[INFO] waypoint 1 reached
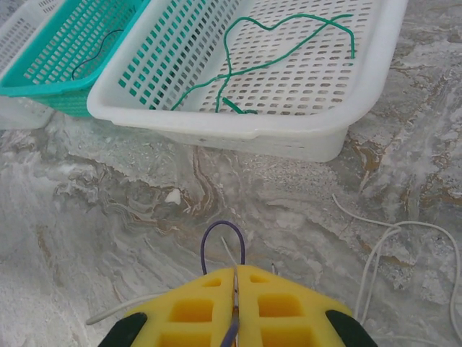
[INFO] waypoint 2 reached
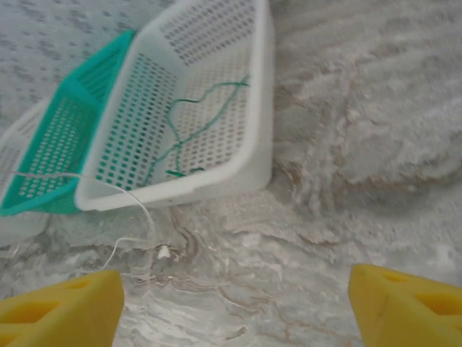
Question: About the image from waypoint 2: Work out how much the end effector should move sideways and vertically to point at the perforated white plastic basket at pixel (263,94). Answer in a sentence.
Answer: That's 0.027 meters to the right and 0.029 meters up.

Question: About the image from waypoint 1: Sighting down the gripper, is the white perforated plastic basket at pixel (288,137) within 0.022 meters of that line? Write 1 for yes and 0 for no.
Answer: 0

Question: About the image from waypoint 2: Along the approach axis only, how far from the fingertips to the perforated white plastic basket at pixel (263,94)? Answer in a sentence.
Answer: The perforated white plastic basket at pixel (263,94) is 0.188 meters ahead.

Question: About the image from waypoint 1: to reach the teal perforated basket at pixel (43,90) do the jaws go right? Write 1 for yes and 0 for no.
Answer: 0

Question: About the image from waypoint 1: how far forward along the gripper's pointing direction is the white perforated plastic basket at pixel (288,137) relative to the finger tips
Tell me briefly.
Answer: About 0.083 meters along the axis.

